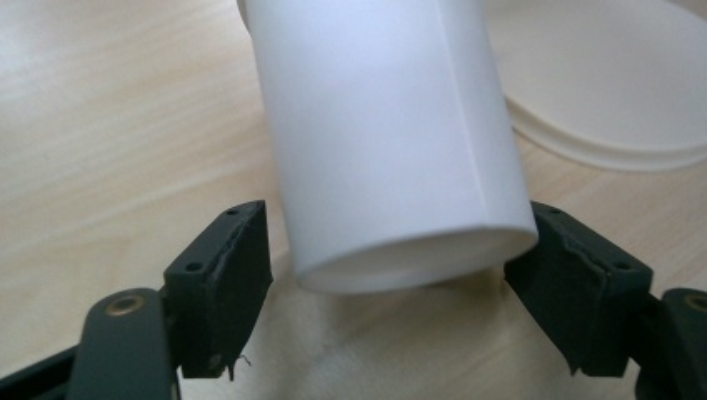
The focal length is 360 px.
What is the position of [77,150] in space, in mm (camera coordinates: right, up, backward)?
(-111, 20, -144)

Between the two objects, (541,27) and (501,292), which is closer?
(501,292)

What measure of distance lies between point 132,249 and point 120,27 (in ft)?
0.432

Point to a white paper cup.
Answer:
[392,142]

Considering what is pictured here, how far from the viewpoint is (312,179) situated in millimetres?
83

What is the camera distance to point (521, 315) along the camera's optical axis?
106 mm

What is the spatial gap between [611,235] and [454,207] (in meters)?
0.080

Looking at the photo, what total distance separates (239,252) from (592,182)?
12.2 cm

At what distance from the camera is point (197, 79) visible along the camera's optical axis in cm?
16.3

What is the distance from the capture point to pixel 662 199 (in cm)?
12.3

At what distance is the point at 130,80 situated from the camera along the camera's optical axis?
0.164 meters

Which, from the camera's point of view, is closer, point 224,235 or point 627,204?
point 224,235

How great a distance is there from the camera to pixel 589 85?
14.0cm

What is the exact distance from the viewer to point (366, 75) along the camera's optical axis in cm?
8.1

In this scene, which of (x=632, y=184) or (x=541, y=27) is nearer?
(x=632, y=184)

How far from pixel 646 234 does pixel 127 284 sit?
169 mm

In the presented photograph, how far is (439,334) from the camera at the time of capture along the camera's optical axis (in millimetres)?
104

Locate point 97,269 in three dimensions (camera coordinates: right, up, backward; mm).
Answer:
(-84, -23, -118)
